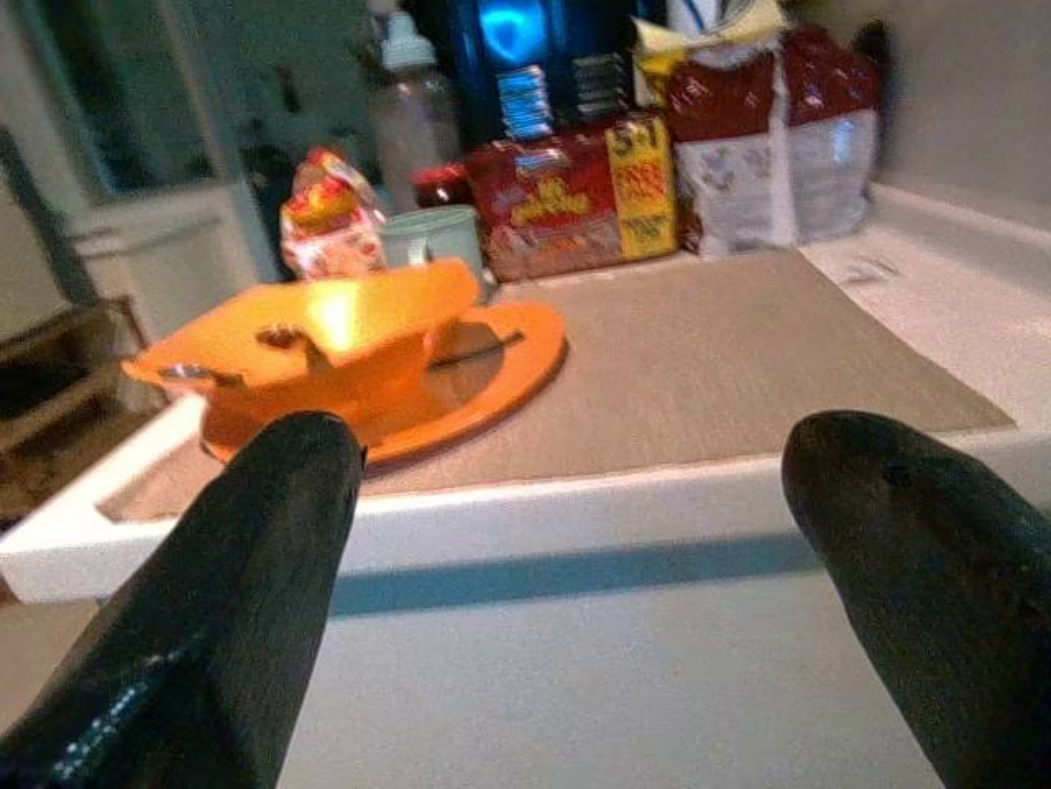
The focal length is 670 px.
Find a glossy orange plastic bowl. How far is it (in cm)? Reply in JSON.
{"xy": [250, 382], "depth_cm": 29.1}
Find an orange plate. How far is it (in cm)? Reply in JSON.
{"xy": [465, 395], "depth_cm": 36.6}
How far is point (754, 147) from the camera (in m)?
0.528
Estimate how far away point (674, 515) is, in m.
0.277
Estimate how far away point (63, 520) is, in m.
0.335
